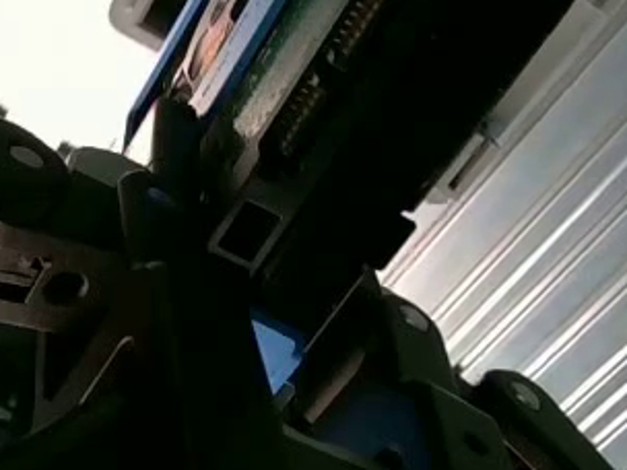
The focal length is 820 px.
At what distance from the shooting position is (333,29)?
114 mm

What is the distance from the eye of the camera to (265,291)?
4.87 inches

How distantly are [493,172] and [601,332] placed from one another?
5.44 inches

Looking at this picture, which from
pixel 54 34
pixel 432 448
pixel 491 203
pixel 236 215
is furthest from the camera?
pixel 491 203

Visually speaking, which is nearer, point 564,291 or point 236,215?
point 236,215

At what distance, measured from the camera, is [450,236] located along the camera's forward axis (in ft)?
1.581

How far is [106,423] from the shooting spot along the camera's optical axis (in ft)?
0.266

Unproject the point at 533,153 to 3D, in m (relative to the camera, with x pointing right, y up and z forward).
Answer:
(0.116, 0.044, 0.463)

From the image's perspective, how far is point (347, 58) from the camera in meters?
0.114

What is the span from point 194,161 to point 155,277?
46 mm

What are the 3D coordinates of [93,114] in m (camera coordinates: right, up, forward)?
(-0.115, 0.063, 0.418)

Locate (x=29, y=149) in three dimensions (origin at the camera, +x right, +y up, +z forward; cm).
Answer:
(-3.9, 1.2, 10.9)

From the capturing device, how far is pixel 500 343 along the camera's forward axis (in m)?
0.524

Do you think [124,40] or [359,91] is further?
[124,40]

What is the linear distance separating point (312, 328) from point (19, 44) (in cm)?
32.4

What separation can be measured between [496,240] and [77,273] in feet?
1.321

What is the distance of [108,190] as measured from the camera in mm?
117

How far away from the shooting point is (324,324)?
129 millimetres

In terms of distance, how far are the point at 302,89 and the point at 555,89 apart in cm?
35.5

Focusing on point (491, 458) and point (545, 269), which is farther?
point (545, 269)

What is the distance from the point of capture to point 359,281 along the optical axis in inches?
5.13

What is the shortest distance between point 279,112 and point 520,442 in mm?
58

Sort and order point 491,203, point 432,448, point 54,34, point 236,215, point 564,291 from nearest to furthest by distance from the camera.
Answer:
point 432,448
point 236,215
point 54,34
point 491,203
point 564,291
